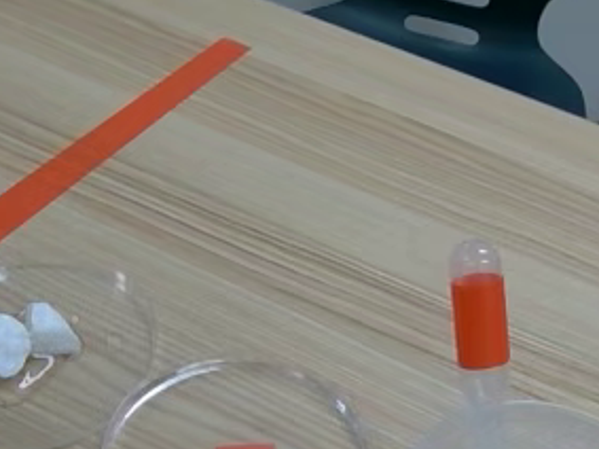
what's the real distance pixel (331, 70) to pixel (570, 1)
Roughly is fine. 101 centimeters
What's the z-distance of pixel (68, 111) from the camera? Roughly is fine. 43 centimeters
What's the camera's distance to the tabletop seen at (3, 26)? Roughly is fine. 49 centimeters
